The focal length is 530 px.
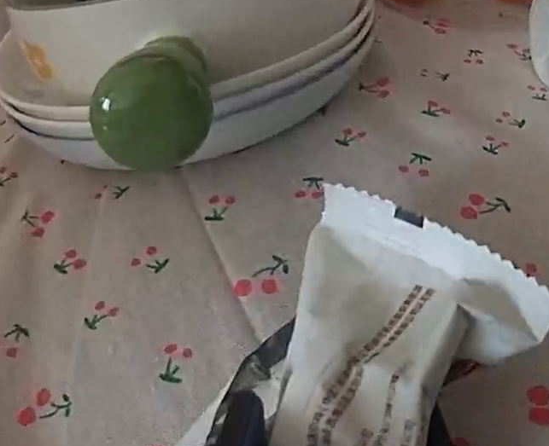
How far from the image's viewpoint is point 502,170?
0.584 feet

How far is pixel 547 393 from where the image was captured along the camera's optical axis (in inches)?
4.65

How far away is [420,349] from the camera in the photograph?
4.07 inches

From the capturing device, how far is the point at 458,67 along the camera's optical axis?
23.1 cm

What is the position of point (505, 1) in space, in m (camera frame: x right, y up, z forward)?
(0.131, 0.135, 0.269)

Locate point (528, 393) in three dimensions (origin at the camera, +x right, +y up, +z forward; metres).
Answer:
(0.065, -0.043, 0.119)

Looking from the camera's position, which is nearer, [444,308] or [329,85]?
[444,308]

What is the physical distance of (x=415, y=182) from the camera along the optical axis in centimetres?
17.9

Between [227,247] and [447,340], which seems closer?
[447,340]

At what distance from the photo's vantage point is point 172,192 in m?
0.191

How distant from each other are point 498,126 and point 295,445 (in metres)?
0.156

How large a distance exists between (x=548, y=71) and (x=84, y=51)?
191 mm

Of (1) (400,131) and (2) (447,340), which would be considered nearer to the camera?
(2) (447,340)

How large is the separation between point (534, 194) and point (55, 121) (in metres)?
0.170

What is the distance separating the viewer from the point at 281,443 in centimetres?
9.7

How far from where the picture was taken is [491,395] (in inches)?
4.76

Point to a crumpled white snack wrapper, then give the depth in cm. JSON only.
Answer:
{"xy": [398, 322], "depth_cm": 11.0}
